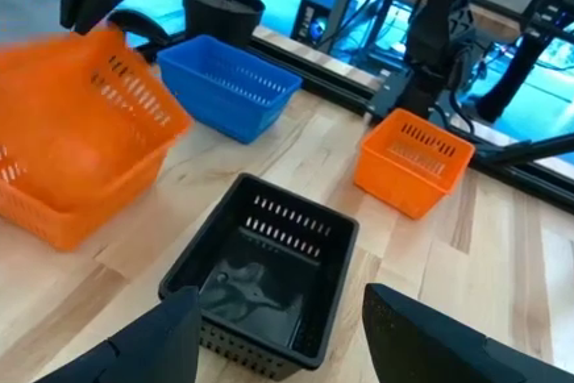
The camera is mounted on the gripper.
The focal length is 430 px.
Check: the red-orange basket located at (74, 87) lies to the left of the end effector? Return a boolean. true
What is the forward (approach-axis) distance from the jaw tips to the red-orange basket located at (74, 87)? 24.7 centimetres
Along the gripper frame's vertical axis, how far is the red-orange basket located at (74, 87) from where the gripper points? up: 4.8 centimetres
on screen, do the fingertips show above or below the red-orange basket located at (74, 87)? below
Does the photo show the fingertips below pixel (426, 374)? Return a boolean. false
